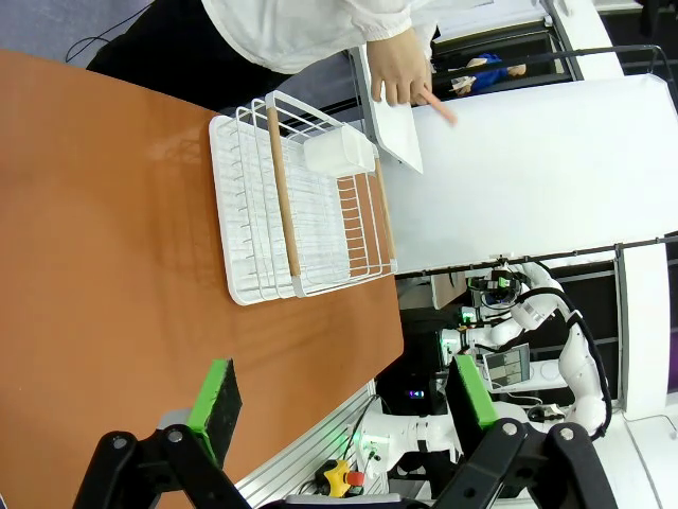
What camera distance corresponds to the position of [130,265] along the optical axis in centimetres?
41.7

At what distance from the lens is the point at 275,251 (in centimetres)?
69.2

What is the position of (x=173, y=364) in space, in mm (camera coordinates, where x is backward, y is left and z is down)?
(-450, 212, 133)

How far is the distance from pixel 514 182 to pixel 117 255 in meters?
2.471

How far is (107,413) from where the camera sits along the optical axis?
13.70 inches

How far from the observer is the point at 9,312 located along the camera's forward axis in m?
0.268

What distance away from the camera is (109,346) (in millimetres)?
372

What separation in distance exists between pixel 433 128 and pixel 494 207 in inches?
26.62

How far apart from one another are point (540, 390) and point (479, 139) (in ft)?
7.195

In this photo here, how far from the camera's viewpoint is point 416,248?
2634 mm

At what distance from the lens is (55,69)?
327 mm

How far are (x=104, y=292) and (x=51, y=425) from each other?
0.163 m

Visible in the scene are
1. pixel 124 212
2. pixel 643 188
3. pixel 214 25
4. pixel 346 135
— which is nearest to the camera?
pixel 124 212

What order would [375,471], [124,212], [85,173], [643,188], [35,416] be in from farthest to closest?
[643,188] > [375,471] > [124,212] > [85,173] > [35,416]

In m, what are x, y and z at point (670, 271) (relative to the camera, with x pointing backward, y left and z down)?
(-2.446, -2.885, 0.103)

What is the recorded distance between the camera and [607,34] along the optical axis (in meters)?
2.356

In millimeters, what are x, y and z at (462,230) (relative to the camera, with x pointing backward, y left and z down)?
(-2514, -839, -200)

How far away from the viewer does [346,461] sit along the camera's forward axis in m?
0.879

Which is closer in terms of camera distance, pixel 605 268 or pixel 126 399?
pixel 126 399

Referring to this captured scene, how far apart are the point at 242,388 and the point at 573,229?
8.069ft

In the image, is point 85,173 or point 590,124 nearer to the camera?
point 85,173

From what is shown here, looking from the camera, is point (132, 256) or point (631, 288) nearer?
point (132, 256)

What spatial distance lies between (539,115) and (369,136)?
1594 mm
